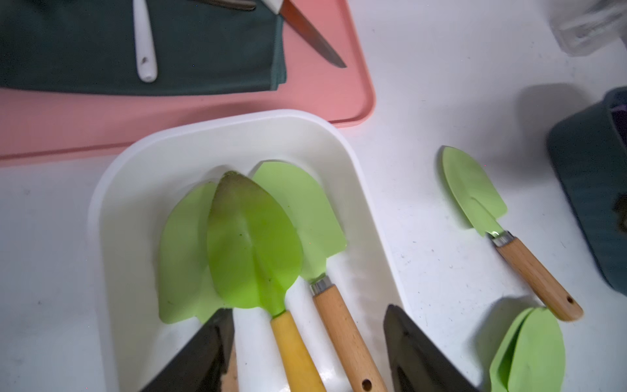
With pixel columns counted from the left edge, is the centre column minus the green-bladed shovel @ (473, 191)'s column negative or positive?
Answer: negative
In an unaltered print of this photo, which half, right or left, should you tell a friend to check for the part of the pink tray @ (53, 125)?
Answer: left
